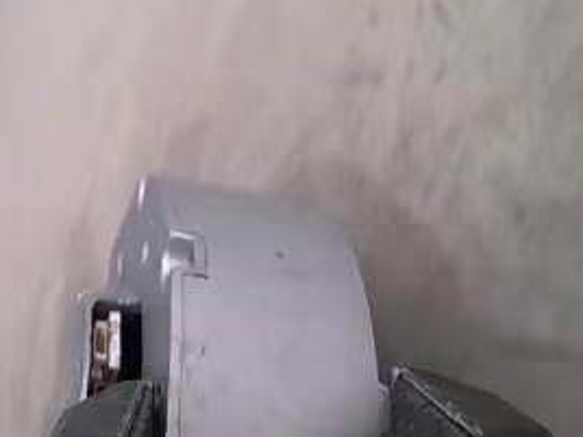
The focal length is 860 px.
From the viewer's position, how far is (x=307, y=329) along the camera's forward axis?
10.0 centimetres

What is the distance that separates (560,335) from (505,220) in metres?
0.018

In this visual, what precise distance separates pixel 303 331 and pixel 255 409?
12 millimetres

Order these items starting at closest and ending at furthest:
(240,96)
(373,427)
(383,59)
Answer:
1. (373,427)
2. (383,59)
3. (240,96)

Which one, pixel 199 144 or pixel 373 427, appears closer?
pixel 373 427

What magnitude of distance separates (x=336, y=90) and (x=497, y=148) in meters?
0.049

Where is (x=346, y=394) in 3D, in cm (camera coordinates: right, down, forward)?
(0.6, 2.0, 9.7)

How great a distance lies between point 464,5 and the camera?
0.437 feet

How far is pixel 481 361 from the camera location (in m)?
0.114

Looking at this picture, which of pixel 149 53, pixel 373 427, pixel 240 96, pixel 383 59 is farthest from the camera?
pixel 149 53

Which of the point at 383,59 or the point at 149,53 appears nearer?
the point at 383,59

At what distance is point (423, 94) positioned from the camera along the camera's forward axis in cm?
13.8

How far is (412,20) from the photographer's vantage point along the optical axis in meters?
0.145

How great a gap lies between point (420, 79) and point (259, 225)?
0.041 metres

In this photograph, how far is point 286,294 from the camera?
4.07 inches

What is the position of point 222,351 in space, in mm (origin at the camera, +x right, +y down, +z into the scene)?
(-8, 15, 96)

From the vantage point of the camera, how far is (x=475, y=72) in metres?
0.127

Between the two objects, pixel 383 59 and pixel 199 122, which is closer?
pixel 383 59

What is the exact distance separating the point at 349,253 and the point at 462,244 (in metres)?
0.019

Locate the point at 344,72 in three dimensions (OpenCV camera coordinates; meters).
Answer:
(0.009, -0.026, 0.161)

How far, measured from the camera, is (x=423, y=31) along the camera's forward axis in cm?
14.1

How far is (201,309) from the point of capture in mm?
99
